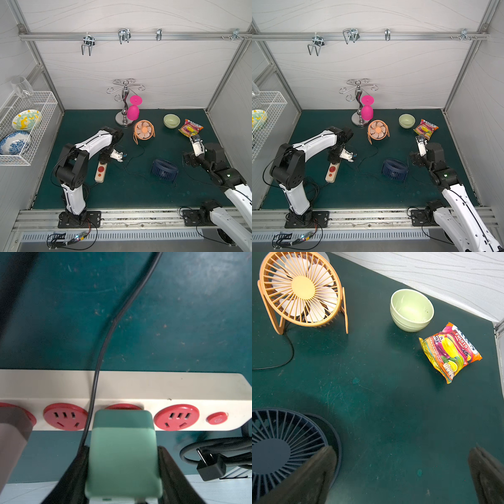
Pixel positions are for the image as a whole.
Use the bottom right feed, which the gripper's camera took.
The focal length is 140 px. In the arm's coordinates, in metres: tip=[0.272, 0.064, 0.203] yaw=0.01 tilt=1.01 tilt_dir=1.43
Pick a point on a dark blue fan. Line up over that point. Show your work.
Dark blue fan: pixel (258, 448)
Going straight down, the gripper lands at: (373, 460)
Offset right in the image ≈ -0.135 m
Offset up in the image ≈ 0.007 m
Image right, in the arm's axes = (cos(yaw), sin(yaw)) = (cos(0.01), sin(0.01)) = (1.000, 0.010)
Image up, in the arm's axes = (-sin(yaw), cos(yaw)) = (-0.010, 1.000)
Move = offset right · image right + offset up · image up = -0.135 · (1.000, 0.010) + 0.007 · (-0.010, 1.000) = (-0.135, 0.006) m
Goal = tip + move = (0.272, 0.064) + (-0.135, 0.006) = (0.137, 0.070) m
Length of the move = √((-0.135)² + 0.006²) = 0.135 m
Lined up before the move (within 0.02 m)? 0.135 ≥ 0.02, so no
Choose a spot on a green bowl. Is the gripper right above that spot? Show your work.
Green bowl: pixel (411, 309)
Going straight down, the gripper lands at: (373, 460)
Offset right in the image ≈ 0.072 m
Offset up in the image ≈ 0.369 m
Image right, in the arm's axes = (cos(yaw), sin(yaw)) = (cos(0.01), sin(0.01)) = (1.000, 0.010)
Image up, in the arm's axes = (-sin(yaw), cos(yaw)) = (-0.010, 1.000)
Move = offset right · image right + offset up · image up = 0.072 · (1.000, 0.010) + 0.369 · (-0.010, 1.000) = (0.068, 0.370) m
Goal = tip + move = (0.272, 0.064) + (0.068, 0.370) = (0.340, 0.434) m
Length of the move = √(0.068² + 0.370²) = 0.376 m
Lined up (within 0.02 m)? 0.376 ≥ 0.02, so no
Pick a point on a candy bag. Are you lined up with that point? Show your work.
Candy bag: pixel (450, 350)
Going straight down, the gripper lands at: (373, 460)
Offset right in the image ≈ 0.165 m
Offset up in the image ≈ 0.229 m
Image right, in the arm's axes = (cos(yaw), sin(yaw)) = (cos(0.01), sin(0.01)) = (1.000, 0.010)
Image up, in the arm's axes = (-sin(yaw), cos(yaw)) = (-0.010, 1.000)
Move = offset right · image right + offset up · image up = 0.165 · (1.000, 0.010) + 0.229 · (-0.010, 1.000) = (0.163, 0.231) m
Goal = tip + move = (0.272, 0.064) + (0.163, 0.231) = (0.435, 0.295) m
Length of the move = √(0.163² + 0.231²) = 0.283 m
Lined up (within 0.02 m)? 0.283 ≥ 0.02, so no
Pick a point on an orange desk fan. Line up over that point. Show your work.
Orange desk fan: pixel (300, 289)
Going straight down, the gripper lands at: (373, 460)
Offset right in the image ≈ -0.177 m
Offset up in the image ≈ 0.263 m
Image right, in the arm's axes = (cos(yaw), sin(yaw)) = (cos(0.01), sin(0.01)) = (1.000, 0.010)
Image up, in the arm's axes = (-sin(yaw), cos(yaw)) = (-0.010, 1.000)
Move = offset right · image right + offset up · image up = -0.177 · (1.000, 0.010) + 0.263 · (-0.010, 1.000) = (-0.180, 0.261) m
Goal = tip + move = (0.272, 0.064) + (-0.180, 0.261) = (0.092, 0.325) m
Length of the move = √((-0.180)² + 0.261²) = 0.317 m
Lined up before the move (within 0.02 m)? 0.317 ≥ 0.02, so no
